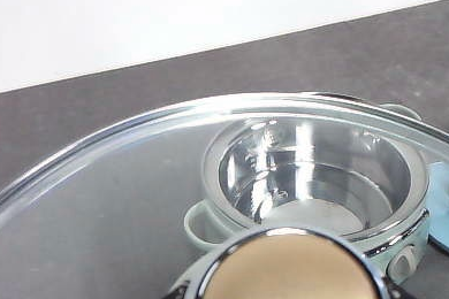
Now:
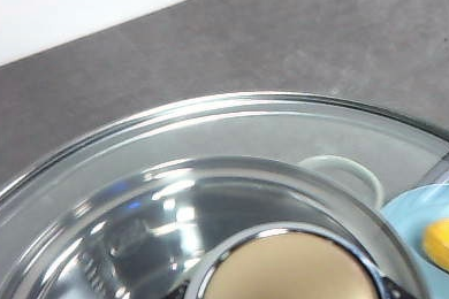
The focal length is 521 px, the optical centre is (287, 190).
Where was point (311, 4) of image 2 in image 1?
[414, 36]
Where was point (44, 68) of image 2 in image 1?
[225, 57]
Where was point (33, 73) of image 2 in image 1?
[218, 58]
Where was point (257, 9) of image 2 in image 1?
[373, 36]
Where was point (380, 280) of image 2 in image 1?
on the gripper
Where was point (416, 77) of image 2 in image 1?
out of view
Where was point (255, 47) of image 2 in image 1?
[367, 60]
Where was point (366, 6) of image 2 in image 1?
out of view
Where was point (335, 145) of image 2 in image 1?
hidden
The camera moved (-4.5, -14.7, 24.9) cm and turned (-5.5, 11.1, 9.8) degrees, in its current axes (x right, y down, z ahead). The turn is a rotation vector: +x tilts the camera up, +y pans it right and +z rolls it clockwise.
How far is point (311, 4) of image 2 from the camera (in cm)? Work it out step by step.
Same point in image 1: (414, 36)
Lens distortion: small
Corrected for the turn = (414, 36) rotated by (5.5, -11.1, -9.8) degrees = (281, -27)
Parallax in y = -27 - 4 = -31 px
Pixels from centre = -27 - 190 = -217 px
Depth = (focal length · move down - pixels from centre · move ahead) / parallax = (521 · (-14.7) - (-217) · 24.9) / (-31) = (-7658.7 - (-5403.3)) / (-31) = -2255.4 / (-31) = 72.8 cm
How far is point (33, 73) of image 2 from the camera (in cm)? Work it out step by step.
Same point in image 1: (218, 58)
Lens distortion: small
Corrected for the turn = (218, 58) rotated by (5.5, -11.1, -9.8) degrees = (80, 19)
Parallax in y = 19 - 73 = -54 px
Pixels from centre = 19 - 190 = -171 px
Depth = (focal length · move down - pixels from centre · move ahead) / parallax = (521 · (-14.7) - (-171) · 24.9) / (-54) = (-7658.7 - (-4257.9)) / (-54) = -3400.8 / (-54) = 63.0 cm
